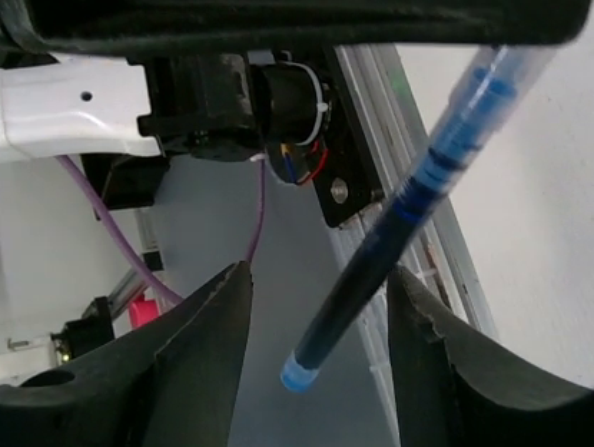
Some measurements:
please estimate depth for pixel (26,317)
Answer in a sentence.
Pixel (26,317) sits 2128 millimeters from the camera.
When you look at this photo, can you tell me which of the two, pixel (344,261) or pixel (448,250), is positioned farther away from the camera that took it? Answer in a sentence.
Out of pixel (344,261) and pixel (448,250), the one further from the camera is pixel (344,261).
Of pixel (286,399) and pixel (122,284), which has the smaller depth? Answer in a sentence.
In the comparison between pixel (286,399) and pixel (122,284), the closer to the camera is pixel (286,399).
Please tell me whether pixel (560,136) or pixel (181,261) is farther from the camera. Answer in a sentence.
Of pixel (560,136) and pixel (181,261), the one sitting further away is pixel (181,261).
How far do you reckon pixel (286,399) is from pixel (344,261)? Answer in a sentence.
Measured point to point, pixel (286,399) and pixel (344,261) are 191 millimeters apart.
